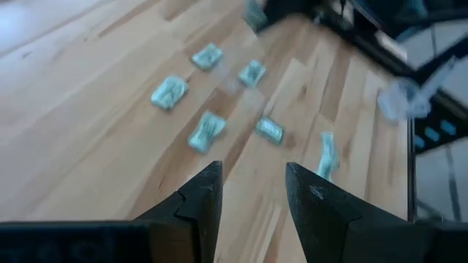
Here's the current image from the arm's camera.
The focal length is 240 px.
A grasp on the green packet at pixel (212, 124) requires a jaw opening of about 3.0 cm.
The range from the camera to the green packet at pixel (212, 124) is 34.4 cm.
